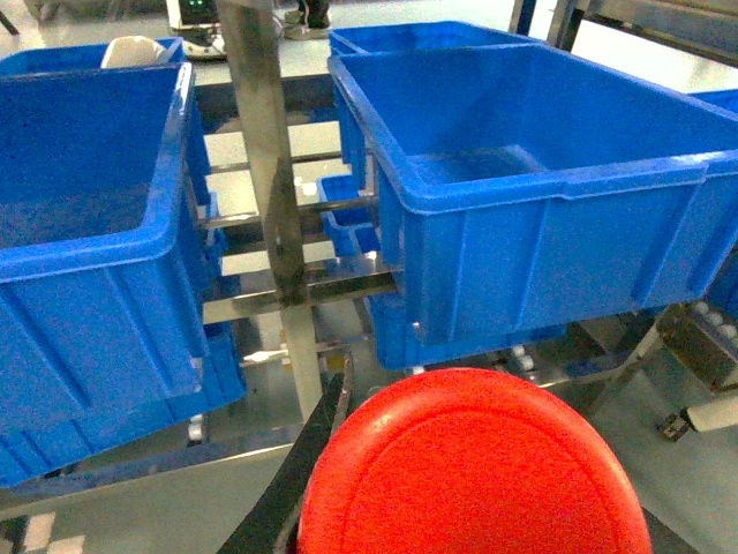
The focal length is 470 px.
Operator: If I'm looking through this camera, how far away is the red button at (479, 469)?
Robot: Roughly 0.061 m.
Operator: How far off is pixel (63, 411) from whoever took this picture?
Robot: Approximately 0.364 m.
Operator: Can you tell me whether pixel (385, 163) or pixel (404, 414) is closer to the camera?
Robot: Should be pixel (404, 414).
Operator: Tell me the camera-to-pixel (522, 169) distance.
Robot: Maybe 0.772 m.
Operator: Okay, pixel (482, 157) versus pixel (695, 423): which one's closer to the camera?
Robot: Pixel (482, 157) is nearer the lens.
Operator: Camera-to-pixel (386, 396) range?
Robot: I'd estimate 0.064 m.
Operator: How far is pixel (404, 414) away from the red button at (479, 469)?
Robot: It's about 0.012 m.
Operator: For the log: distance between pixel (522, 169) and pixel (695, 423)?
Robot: Around 0.774 m.
